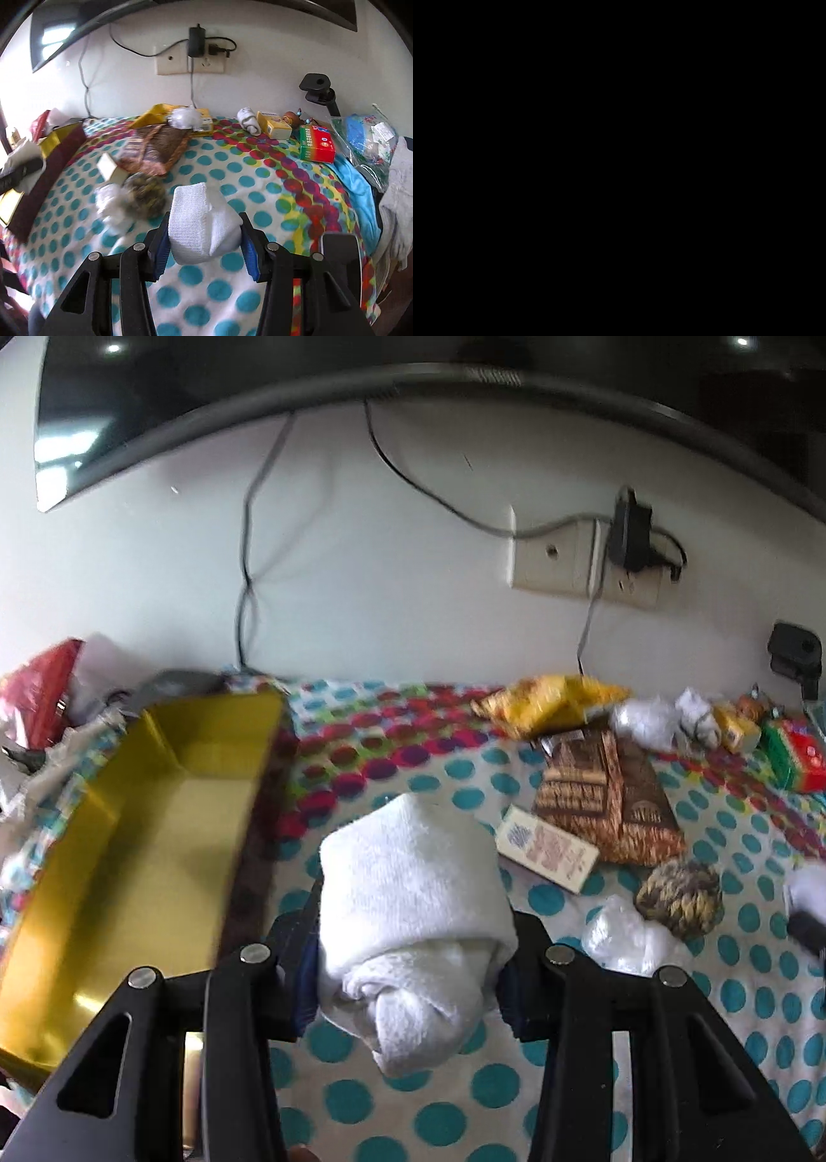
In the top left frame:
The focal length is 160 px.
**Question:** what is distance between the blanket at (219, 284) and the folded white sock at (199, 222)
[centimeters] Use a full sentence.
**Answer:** The real-world distance between the blanket at (219, 284) and the folded white sock at (199, 222) is approximately 9.4 centimetres.

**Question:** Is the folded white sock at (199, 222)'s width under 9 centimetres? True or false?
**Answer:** True.

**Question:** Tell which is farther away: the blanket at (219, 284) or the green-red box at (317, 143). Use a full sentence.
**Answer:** Of the blanket at (219, 284) and the green-red box at (317, 143), the one sitting further away is the green-red box.

